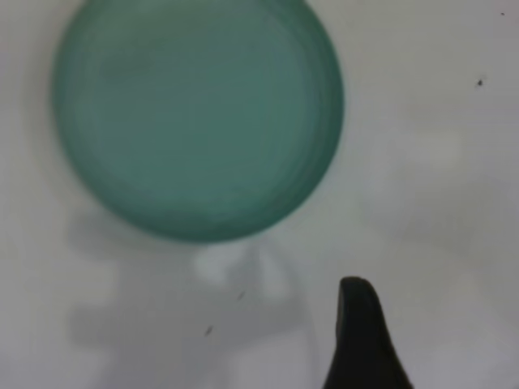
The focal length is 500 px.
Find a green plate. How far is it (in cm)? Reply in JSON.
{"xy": [199, 109], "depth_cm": 36.0}
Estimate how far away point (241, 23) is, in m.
0.370
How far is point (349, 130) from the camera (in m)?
0.384
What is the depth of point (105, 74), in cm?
34.7
